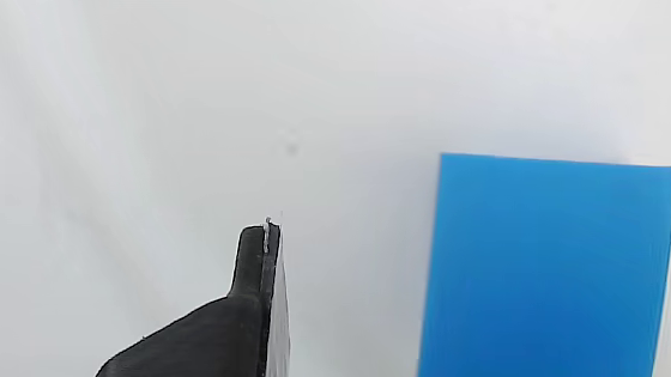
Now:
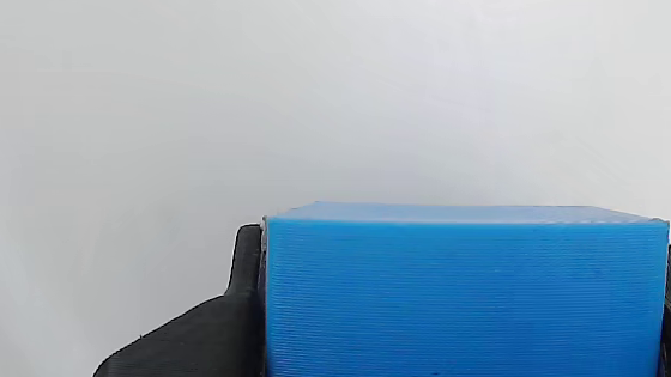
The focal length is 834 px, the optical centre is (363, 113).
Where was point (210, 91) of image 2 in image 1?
[356, 66]
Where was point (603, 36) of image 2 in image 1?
[648, 0]
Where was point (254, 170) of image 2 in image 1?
[396, 124]
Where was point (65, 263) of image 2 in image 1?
[244, 215]
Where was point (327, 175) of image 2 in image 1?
[453, 122]
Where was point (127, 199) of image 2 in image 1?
[295, 156]
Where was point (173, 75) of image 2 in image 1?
[325, 57]
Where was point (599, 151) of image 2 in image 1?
[655, 87]
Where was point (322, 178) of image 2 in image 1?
[449, 125]
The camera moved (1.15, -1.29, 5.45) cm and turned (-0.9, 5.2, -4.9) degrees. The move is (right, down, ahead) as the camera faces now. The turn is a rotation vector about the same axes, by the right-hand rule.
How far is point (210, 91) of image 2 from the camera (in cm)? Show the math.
In image 1: (356, 66)
Lens distortion: small
Without the rotation = (356, 66) rotated by (0.9, -5.2, 4.9) degrees = (285, 49)
Shift in x = 285 - 210 = 75 px
Pixels from centre = 285 - 363 = -78 px
Depth = (focal length * move right - pixels from centre * move ahead) / shift = (834 * 1.15 - (-78) * 5.45) / 75 = (959.1 - (-425.1)) / 75 = 1384.2 / 75 = 18.5 cm
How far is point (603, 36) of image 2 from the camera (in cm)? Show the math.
In image 1: (648, 0)
Lens distortion: too large to triangulate
Estimated depth ~ 17.7 cm
